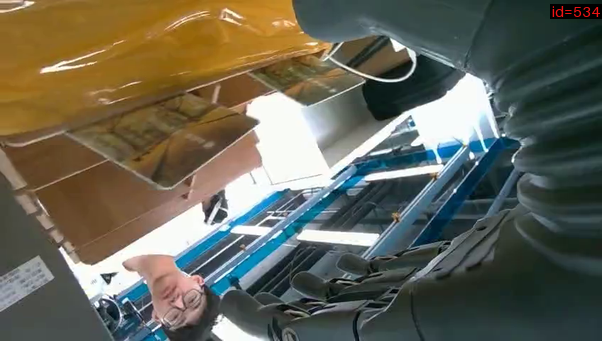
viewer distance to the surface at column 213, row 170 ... 12 in
